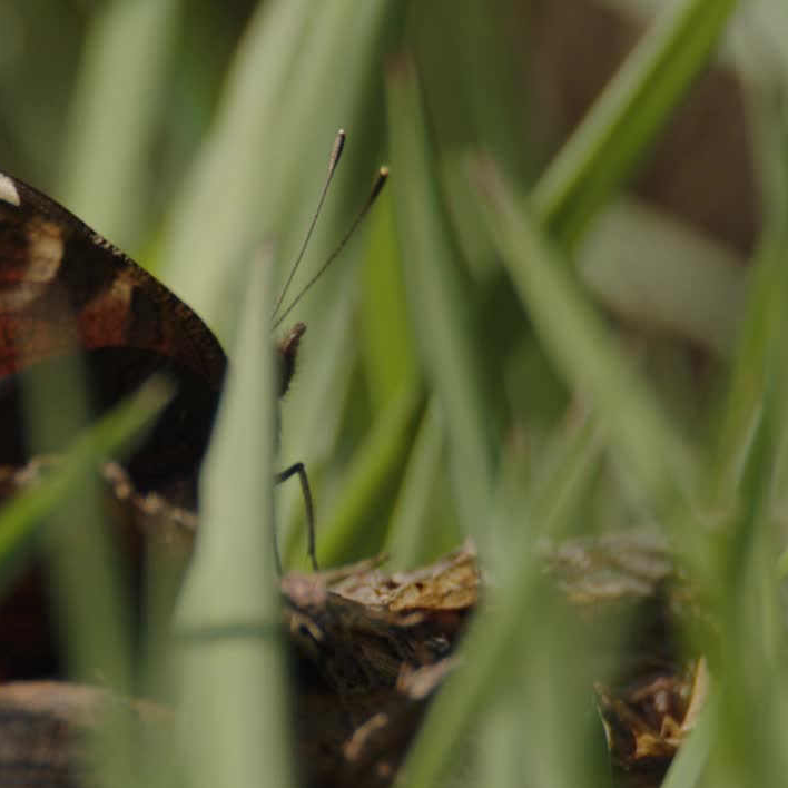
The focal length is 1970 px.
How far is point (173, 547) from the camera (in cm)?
10.5
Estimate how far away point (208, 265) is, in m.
0.192
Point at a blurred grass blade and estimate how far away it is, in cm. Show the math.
Pixel: (442, 307)
Endpoints: (394, 67), (484, 538)
Size in the image = sqrt((484 - 394)**2 + (538 - 67)**2) = 480 px
True size ~ 3.0 cm
Depth = focal length * true size / size in the image = 1970 * 3.0 / 480 = 12.3 cm
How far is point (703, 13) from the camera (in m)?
0.157
